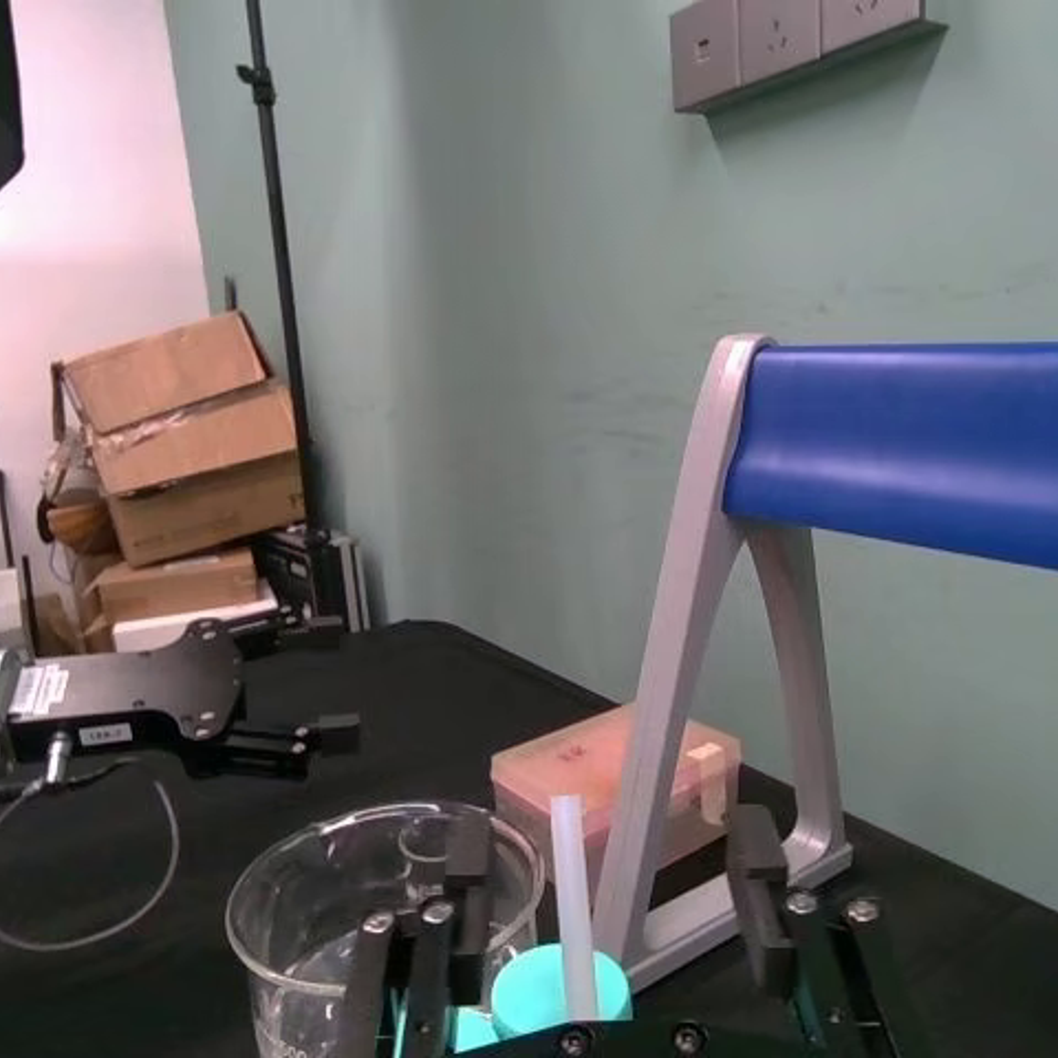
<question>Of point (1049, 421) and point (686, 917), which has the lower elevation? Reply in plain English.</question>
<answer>Point (686, 917) is lower.</answer>
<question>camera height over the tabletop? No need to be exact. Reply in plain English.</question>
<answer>The camera is at 28 cm.</answer>
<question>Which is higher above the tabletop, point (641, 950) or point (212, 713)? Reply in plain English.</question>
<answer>Point (212, 713) is higher.</answer>
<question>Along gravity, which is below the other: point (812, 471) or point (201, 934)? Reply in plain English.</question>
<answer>Point (201, 934) is lower.</answer>
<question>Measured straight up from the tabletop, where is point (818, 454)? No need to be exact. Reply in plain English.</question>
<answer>Its height is 23 cm.</answer>
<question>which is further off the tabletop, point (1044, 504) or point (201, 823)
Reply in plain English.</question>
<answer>It's point (1044, 504).</answer>
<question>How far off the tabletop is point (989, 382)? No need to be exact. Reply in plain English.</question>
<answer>Its height is 26 cm.</answer>
